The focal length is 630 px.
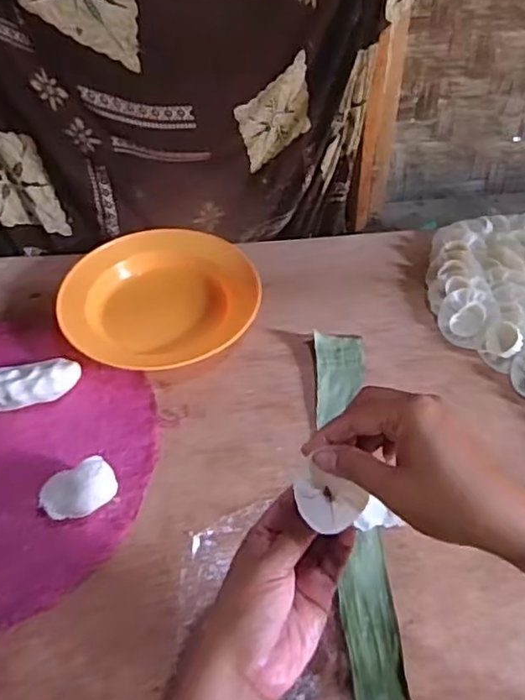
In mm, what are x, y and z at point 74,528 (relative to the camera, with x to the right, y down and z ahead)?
(-159, 147, 609)

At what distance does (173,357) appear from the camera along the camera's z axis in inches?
28.54

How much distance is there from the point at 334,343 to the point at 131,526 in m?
0.28

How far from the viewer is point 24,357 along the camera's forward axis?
73.6 cm

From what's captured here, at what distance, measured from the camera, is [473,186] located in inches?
39.65

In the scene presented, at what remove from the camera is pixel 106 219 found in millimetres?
804

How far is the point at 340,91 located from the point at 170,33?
197 millimetres

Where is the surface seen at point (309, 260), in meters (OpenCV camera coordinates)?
(0.065, -0.123, 0.810)

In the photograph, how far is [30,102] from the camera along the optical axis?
0.68 m

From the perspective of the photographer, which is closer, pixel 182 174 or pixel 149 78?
pixel 149 78

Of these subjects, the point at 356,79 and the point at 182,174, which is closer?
the point at 356,79

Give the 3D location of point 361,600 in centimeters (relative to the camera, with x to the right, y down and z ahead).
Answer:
(8.8, 20.3, 56.3)

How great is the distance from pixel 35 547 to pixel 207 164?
1.486 ft

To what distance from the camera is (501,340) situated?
0.70 m

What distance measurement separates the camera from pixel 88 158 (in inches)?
29.11

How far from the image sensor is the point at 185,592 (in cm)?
57.7

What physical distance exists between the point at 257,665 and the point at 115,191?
57.7 centimetres

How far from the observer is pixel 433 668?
53.2 centimetres

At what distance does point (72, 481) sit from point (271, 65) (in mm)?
463

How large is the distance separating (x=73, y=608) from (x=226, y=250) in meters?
0.41
